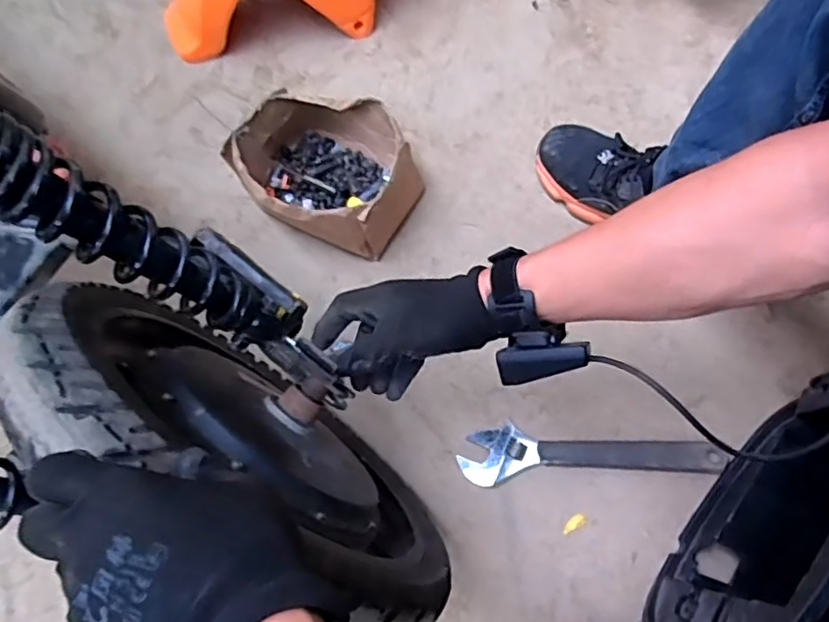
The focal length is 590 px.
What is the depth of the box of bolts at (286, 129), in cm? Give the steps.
Edge pixels: (255, 111), (409, 217)
Actual size across the view ~ 23.6 cm
Size in the image = sqrt((409 - 255)**2 + (217 - 111)**2) = 187 px
Distance = focal length * actual size / size in the image = 590 * 23.6 / 187 = 74.5 cm
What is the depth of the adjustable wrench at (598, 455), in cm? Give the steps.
Edge pixels: (456, 460), (713, 445)
Actual size across the view ~ 28.8 cm
Size in the image = sqrt((713 - 456)**2 + (460 - 445)**2) = 257 px
Distance = focal length * actual size / size in the image = 590 * 28.8 / 257 = 66.1 cm
